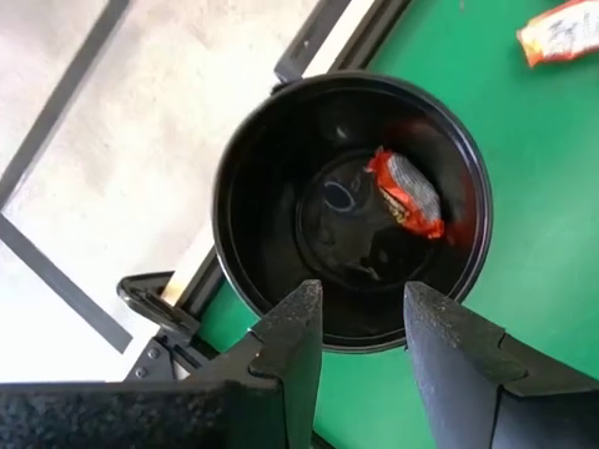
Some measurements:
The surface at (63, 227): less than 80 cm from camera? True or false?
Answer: false
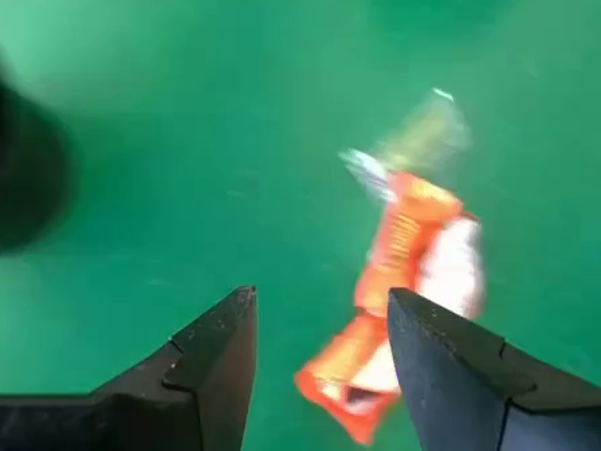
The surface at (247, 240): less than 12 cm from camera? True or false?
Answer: false
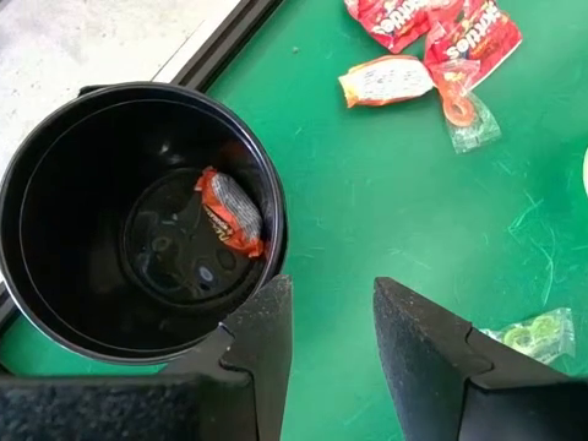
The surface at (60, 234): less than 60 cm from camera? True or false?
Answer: true
